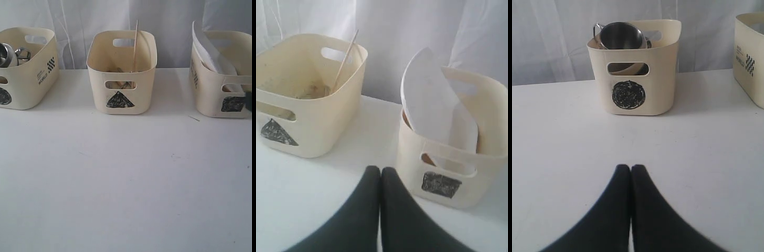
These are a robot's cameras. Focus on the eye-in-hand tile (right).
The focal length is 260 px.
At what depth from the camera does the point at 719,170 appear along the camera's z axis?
15.10 inches

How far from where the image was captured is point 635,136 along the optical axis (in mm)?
472

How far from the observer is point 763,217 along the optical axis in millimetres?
315

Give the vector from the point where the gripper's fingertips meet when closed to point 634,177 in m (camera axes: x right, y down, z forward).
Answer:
(0.002, -0.006, -0.018)

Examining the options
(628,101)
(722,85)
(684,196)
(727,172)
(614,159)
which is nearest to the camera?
(684,196)

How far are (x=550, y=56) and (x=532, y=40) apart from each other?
2.57 inches

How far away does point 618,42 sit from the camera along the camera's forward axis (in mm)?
509

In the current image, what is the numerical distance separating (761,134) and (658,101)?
0.615 feet

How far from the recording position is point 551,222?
323 mm

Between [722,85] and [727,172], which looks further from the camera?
[722,85]

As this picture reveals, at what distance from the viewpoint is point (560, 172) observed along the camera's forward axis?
402 millimetres

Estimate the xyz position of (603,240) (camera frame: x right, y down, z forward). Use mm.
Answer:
(-8, 28, 64)

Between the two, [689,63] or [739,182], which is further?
[689,63]

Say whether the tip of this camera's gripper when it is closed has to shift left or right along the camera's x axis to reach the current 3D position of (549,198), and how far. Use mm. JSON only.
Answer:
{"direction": "left", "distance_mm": 118}

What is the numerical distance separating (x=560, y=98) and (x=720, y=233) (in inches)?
18.69

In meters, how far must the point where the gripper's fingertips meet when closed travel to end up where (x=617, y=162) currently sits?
0.29

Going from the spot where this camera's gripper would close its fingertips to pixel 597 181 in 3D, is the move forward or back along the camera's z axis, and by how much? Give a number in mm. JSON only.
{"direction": "forward", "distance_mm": 258}

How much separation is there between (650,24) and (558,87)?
29.4 centimetres

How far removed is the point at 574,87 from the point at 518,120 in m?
0.19

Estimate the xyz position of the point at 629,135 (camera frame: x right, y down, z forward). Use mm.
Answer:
(-15, 17, 477)

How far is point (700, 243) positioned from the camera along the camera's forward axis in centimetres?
6.4

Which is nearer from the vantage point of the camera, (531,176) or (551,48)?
(531,176)

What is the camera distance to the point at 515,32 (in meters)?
0.71

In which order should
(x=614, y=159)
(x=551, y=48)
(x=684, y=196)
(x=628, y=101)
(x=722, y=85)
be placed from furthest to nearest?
(x=551, y=48) > (x=722, y=85) > (x=628, y=101) > (x=614, y=159) > (x=684, y=196)

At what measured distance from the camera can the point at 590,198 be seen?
35.4 centimetres

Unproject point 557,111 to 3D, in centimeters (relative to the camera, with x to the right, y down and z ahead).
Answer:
(-18.1, -3.2, 57.5)

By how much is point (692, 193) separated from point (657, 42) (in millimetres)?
436
